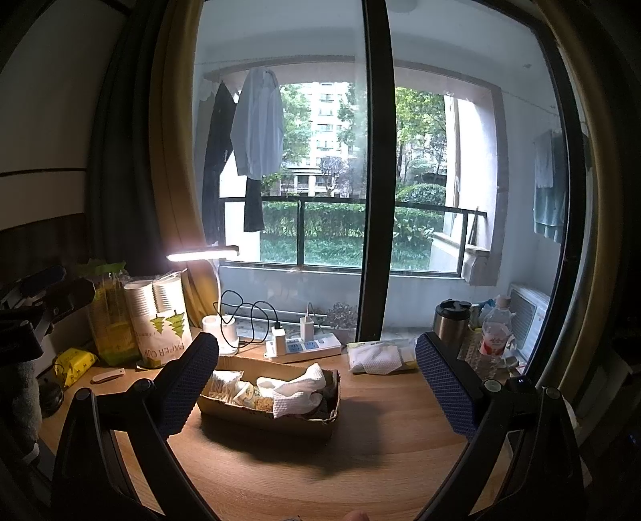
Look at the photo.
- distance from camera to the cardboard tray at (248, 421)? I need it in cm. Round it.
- 35 cm
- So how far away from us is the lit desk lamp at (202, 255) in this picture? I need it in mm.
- 458 mm
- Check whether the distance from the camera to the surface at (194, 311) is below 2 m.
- yes
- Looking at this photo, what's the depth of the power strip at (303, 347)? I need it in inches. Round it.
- 24 in
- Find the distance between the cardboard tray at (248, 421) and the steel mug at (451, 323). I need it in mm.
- 456 mm
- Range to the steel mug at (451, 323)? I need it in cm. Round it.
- 48 cm
